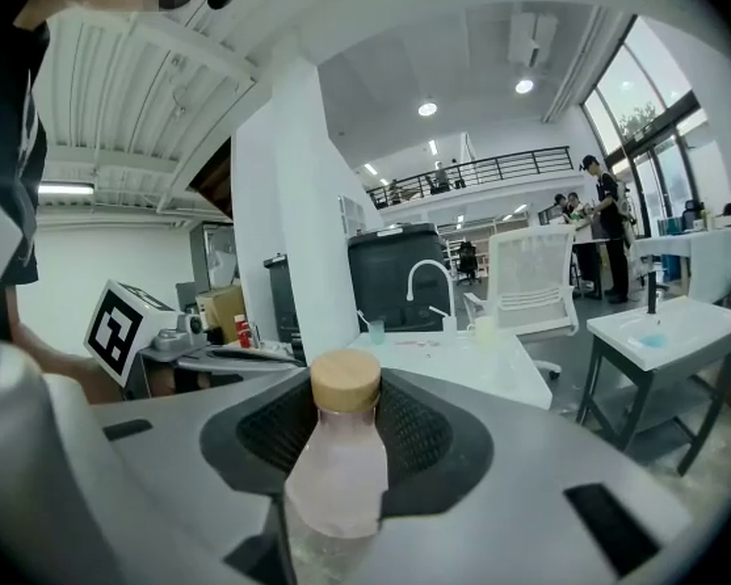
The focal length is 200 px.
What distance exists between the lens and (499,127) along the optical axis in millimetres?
4119

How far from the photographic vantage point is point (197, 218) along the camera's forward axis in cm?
262.2

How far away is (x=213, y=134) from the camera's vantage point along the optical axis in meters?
1.193

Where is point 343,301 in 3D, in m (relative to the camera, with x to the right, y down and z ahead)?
(-0.109, 0.043, 0.966)

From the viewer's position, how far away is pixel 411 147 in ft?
16.941

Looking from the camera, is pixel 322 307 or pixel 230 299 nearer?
pixel 322 307

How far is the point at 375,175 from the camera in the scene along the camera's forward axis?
6.106 meters

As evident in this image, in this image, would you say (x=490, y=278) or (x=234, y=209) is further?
(x=234, y=209)

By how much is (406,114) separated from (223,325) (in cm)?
643.9

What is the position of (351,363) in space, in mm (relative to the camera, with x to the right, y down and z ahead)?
(-7, 38, 103)

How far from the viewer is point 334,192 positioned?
3.178 ft

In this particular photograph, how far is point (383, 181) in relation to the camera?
6.211 m

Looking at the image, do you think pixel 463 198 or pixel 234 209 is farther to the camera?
pixel 463 198

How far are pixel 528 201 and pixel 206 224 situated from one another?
733.7cm

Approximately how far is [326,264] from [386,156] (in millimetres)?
6314

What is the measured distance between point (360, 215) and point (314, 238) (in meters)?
2.390

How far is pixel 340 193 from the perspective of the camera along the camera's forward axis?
250.2 cm
